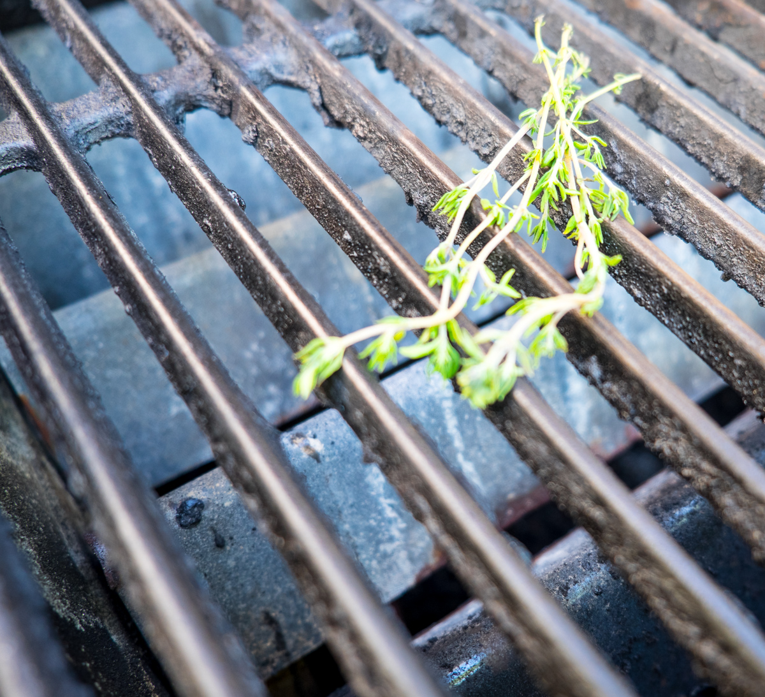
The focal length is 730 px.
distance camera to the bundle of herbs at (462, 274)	13.7 cm
